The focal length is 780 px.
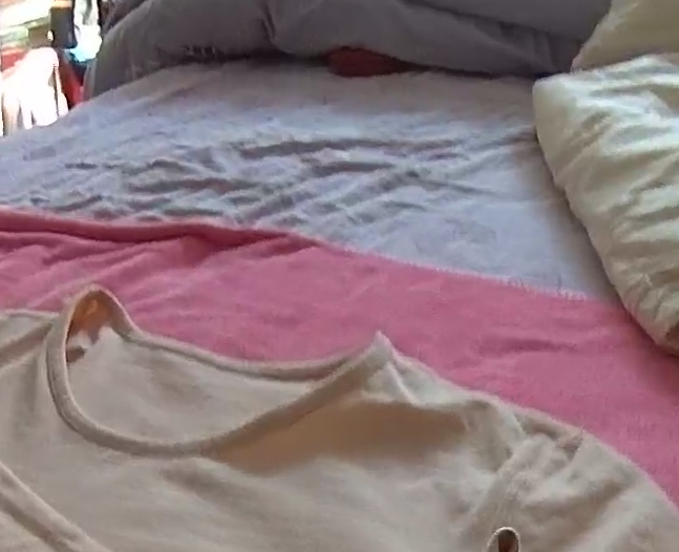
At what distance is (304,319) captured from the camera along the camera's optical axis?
412mm

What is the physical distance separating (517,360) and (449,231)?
0.555 ft

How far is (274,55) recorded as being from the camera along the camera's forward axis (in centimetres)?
106.0

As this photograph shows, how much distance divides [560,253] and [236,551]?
0.31 metres

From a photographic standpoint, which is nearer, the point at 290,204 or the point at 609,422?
the point at 609,422

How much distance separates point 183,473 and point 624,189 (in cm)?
33.1

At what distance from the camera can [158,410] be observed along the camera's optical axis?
1.089 ft

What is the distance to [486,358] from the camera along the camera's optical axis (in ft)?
1.21

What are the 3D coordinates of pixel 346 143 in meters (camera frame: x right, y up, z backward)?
(0.004, 0.116, -0.686)

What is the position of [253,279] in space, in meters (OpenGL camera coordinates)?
(-0.050, -0.001, -0.455)

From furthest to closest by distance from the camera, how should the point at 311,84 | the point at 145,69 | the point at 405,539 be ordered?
the point at 145,69 → the point at 311,84 → the point at 405,539

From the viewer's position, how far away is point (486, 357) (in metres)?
0.37

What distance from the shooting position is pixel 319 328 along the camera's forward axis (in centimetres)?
39.9

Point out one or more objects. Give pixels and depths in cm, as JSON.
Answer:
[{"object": "pale peach shirt", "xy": [229, 496], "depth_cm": 27.5}, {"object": "pink blanket", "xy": [504, 328], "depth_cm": 39.6}, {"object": "grey-lilac sheet", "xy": [292, 161], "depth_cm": 66.5}]

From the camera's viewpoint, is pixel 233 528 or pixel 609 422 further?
pixel 609 422

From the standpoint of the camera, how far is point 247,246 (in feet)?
1.65

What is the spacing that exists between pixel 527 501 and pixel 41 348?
0.25 meters

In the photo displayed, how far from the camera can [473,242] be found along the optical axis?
0.50 metres
